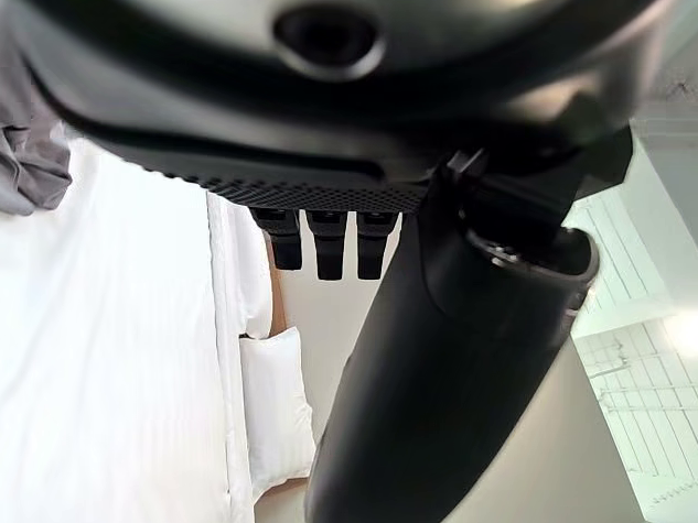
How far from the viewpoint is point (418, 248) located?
7.5 cm

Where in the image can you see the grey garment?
(24, 162)

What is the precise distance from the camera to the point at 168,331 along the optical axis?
648 mm

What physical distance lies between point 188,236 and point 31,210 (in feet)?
1.719

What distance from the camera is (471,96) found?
0.168 feet

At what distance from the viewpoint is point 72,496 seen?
33.5cm

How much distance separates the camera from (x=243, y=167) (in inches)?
2.69

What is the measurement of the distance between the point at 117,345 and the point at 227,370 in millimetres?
455

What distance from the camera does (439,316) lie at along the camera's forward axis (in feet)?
0.230

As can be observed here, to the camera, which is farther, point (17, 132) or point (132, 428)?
point (132, 428)

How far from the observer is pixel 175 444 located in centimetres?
58.9

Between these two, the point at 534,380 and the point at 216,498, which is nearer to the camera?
the point at 534,380

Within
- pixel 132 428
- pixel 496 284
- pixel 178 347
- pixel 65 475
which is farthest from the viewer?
pixel 178 347

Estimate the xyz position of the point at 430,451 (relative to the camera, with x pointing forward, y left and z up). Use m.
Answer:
(0.081, -0.020, -0.047)

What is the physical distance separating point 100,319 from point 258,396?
0.593m

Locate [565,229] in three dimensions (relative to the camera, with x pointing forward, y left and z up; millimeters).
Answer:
(71, -47, 7)

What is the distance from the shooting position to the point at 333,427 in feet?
0.329

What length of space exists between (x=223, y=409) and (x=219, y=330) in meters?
0.202
